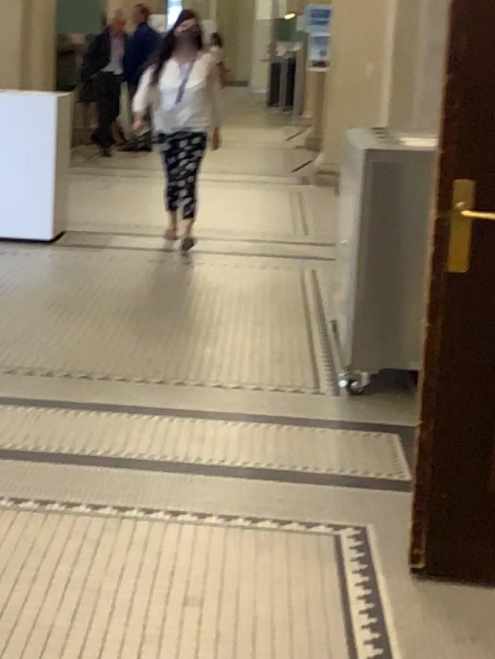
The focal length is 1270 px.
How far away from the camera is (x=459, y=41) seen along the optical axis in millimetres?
3165

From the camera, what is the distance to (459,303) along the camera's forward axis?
326cm

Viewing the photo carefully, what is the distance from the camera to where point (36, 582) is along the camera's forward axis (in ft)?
10.9

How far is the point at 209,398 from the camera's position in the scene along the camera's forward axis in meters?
4.90

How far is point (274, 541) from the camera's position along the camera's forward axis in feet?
12.2

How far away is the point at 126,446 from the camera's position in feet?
14.6

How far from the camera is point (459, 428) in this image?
335cm

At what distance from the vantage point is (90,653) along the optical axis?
298 cm

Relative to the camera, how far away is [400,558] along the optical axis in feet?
11.8
